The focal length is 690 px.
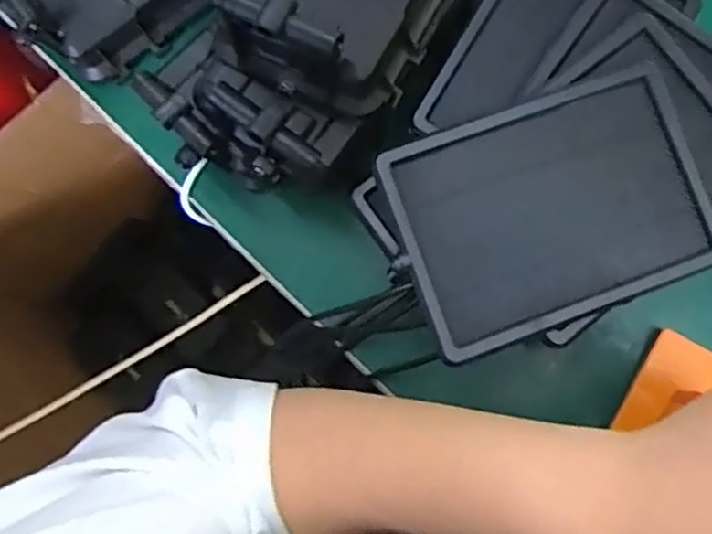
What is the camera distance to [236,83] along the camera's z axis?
0.387 meters

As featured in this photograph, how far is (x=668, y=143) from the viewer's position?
0.338 m

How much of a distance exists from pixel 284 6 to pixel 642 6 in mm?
201

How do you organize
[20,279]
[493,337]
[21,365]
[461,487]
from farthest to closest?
1. [21,365]
2. [20,279]
3. [493,337]
4. [461,487]

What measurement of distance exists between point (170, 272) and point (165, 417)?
2.859ft

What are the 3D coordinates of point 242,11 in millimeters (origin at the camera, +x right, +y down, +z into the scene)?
(-51, -120, 329)

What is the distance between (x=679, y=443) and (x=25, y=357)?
122.6 centimetres

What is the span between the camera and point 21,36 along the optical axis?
0.456m

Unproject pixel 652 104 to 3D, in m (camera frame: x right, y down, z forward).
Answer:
(0.158, -0.086, 0.340)

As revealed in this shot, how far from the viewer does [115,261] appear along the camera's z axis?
1271mm

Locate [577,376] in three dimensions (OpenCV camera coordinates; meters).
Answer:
(0.134, 0.066, 0.399)

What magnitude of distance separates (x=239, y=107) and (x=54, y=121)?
604 mm

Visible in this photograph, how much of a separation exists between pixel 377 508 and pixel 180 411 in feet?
0.385

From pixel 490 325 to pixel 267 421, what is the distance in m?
0.116

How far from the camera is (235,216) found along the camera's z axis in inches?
18.04

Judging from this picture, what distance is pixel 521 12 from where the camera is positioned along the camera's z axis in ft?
1.264

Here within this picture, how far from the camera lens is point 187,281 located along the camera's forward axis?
1201 millimetres

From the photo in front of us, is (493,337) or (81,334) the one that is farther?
(81,334)

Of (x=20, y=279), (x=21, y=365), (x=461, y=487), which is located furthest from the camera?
(x=21, y=365)

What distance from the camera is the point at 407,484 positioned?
0.288 meters

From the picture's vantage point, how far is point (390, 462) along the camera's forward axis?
0.295 metres

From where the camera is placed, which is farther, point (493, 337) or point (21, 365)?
point (21, 365)
